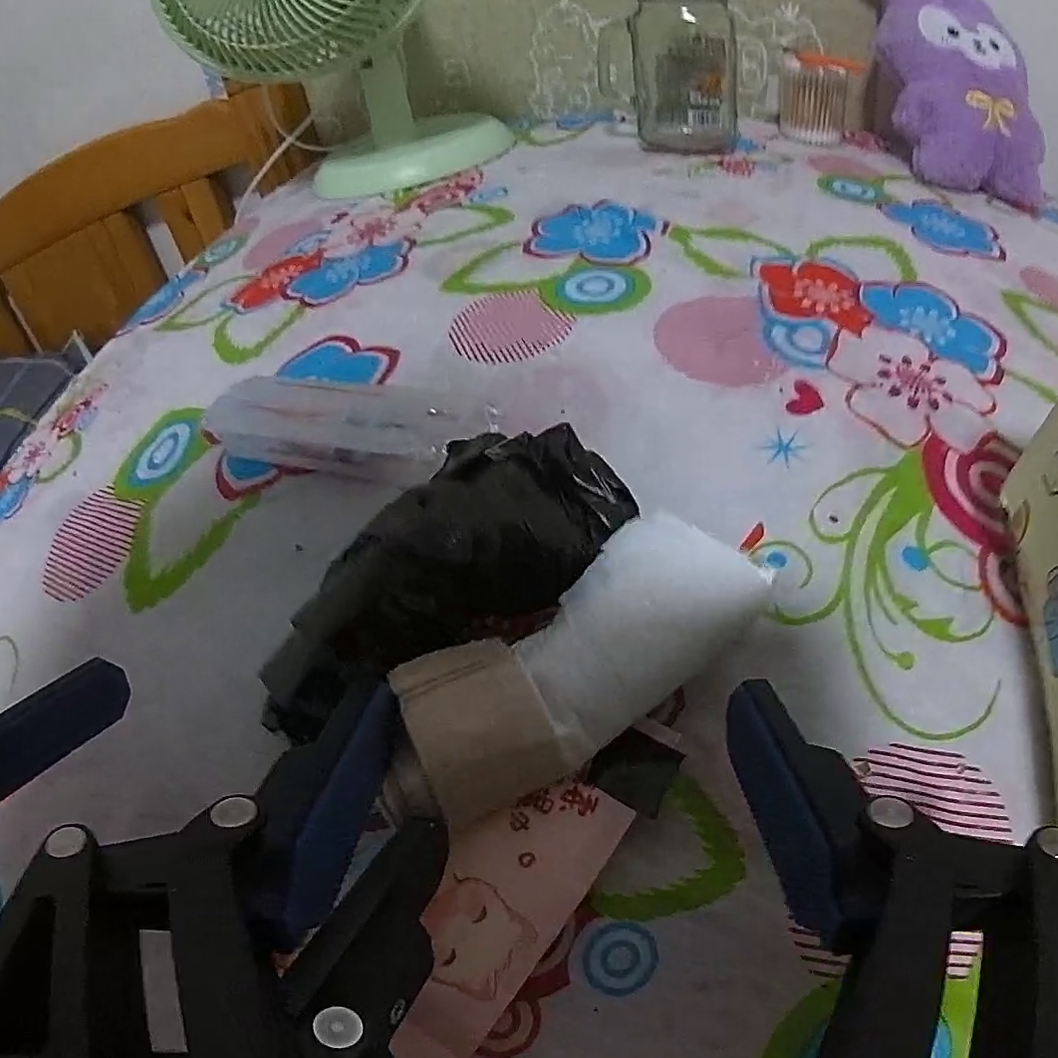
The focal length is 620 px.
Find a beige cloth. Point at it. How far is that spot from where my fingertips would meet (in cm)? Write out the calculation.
Where the fingertips would meet: at (565, 702), depth ≈ 12.9 cm
Beige cloth: at (478, 723), depth ≈ 10.7 cm
Forward = object depth − fingertip depth = 10.7 − 12.9 = -2.2 cm
Right of the fingertips ≈ -1.6 cm
Down from the fingertips ≈ -0.2 cm
Distance = √(forward² + right² + down²) = √((-2.2)² + (-1.6)² + (-0.2)²) = 2.7 cm
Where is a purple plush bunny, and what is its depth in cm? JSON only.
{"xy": [965, 117], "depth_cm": 29.3}
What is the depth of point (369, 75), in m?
0.362
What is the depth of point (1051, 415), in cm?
11.6
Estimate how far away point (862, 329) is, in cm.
21.9
